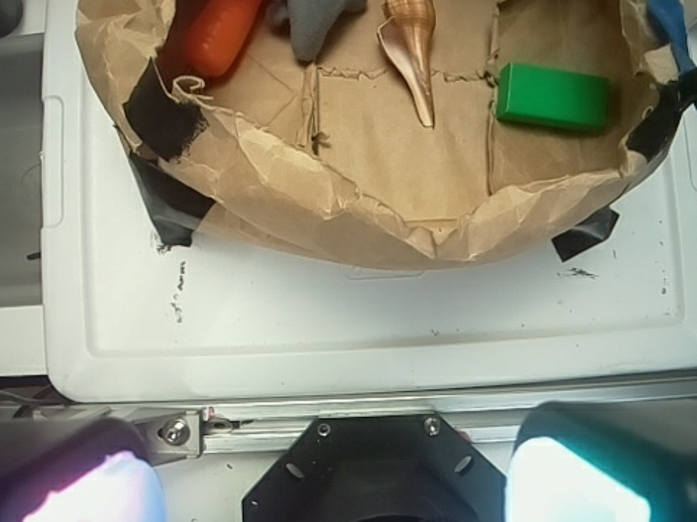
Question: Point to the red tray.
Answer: I'd need a view that shows the red tray, and this one doesn't.

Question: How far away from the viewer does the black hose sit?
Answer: I don't see the black hose anywhere in the frame.

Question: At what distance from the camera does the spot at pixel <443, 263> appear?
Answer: The depth is 16.6 centimetres.

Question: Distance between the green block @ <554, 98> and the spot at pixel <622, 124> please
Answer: My estimate is 4.1 centimetres.

